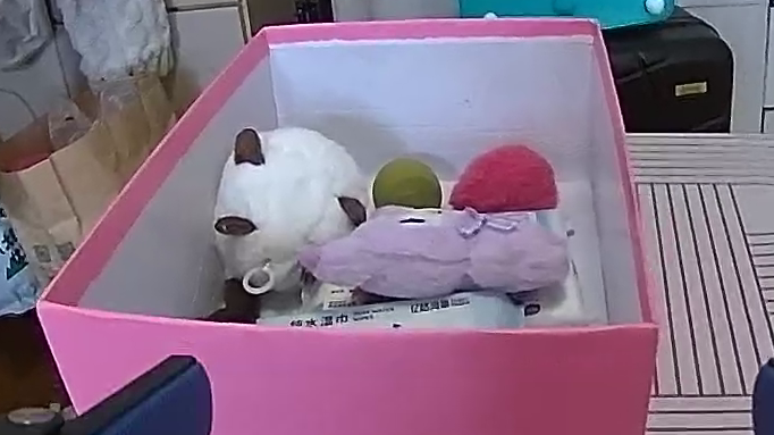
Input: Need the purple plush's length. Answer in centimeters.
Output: 11.6
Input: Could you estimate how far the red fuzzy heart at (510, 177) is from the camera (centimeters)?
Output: 47.8
